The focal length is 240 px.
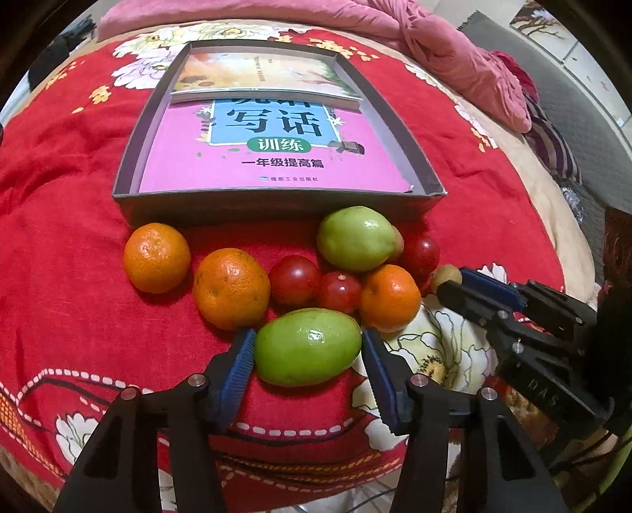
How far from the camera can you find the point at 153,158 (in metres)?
0.139

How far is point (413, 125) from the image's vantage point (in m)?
0.247

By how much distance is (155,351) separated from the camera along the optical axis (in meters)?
0.104

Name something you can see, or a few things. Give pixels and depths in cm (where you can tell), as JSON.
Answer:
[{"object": "shallow grey box", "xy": [276, 205], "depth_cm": 13.5}, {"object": "red blanket", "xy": [59, 276]}]

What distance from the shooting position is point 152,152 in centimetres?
14.1

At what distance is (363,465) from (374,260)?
136mm

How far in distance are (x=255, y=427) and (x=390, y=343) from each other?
0.096 meters

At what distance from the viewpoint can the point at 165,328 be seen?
0.362 feet

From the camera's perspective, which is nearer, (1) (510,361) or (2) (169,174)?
(1) (510,361)

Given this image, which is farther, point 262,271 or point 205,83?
point 205,83

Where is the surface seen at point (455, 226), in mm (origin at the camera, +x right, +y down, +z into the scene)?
(134, -41, 197)

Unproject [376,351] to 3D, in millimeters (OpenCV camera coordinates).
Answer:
(27, 34, 96)

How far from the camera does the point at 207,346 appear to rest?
0.116 meters

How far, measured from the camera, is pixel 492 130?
0.409m

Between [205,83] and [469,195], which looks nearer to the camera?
[205,83]

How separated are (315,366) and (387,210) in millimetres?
116

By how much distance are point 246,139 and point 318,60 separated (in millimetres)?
233

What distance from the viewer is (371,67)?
0.293 metres
